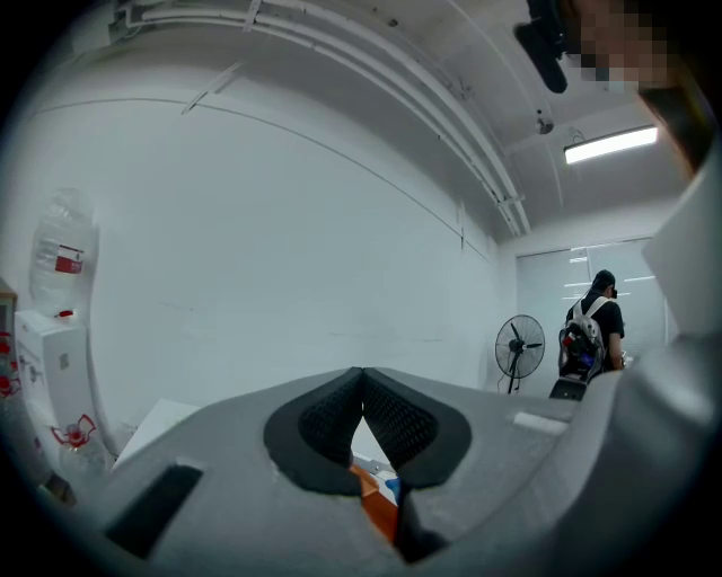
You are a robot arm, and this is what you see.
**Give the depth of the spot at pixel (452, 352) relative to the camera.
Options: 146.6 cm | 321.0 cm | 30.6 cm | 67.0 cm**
146.6 cm

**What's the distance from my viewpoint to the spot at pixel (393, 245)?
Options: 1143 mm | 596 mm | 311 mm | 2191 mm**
1143 mm

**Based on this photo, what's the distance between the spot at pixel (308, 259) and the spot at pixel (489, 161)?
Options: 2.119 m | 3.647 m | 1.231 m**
2.119 m

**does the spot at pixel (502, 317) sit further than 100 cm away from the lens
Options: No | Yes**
Yes

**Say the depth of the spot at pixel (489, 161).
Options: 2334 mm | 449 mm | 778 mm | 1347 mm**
1347 mm

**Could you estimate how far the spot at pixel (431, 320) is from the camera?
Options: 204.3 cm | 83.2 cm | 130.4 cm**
130.4 cm

